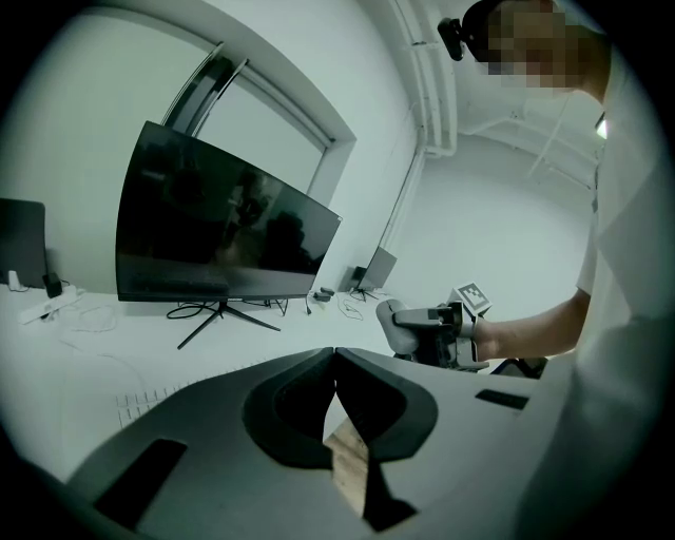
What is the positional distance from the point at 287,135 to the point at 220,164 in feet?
2.236

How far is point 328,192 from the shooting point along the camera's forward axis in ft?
2.927

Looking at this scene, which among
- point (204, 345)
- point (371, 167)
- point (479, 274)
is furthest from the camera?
point (479, 274)

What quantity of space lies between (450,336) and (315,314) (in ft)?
2.039

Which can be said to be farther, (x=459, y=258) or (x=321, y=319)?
(x=459, y=258)

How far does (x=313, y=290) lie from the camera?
1113mm

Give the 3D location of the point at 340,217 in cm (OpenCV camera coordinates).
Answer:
(2.2, -19.5, 58.0)

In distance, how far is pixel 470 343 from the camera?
20.5 centimetres

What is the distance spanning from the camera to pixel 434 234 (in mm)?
1753

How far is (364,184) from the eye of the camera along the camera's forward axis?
1075mm

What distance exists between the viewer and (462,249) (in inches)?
62.32

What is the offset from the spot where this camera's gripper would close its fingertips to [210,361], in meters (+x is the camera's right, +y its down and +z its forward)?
(-0.309, 0.169, 0.189)

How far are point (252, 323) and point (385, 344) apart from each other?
634 millimetres

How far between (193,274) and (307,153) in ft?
2.989

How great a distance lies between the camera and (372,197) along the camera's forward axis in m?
1.252

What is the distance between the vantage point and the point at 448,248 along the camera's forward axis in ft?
5.462

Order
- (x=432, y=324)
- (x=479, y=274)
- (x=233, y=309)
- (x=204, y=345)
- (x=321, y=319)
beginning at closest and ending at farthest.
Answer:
(x=432, y=324) < (x=204, y=345) < (x=233, y=309) < (x=321, y=319) < (x=479, y=274)

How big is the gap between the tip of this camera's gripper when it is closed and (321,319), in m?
0.673

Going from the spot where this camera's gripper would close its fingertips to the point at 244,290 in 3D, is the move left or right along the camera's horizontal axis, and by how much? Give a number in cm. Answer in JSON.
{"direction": "left", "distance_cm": 27.4}

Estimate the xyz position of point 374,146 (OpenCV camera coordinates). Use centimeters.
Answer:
(29.7, -90.8, 97.9)

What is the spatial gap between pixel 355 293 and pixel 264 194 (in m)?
1.207

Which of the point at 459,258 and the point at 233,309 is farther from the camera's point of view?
the point at 459,258

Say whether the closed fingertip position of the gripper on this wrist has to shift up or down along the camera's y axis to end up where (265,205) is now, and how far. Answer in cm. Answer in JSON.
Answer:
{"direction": "up", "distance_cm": 21.4}

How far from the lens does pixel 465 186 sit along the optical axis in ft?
5.055

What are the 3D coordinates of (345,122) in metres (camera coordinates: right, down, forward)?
(0.061, -0.814, 0.696)

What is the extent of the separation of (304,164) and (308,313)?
0.862 metres

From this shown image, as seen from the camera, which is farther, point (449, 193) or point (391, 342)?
point (449, 193)
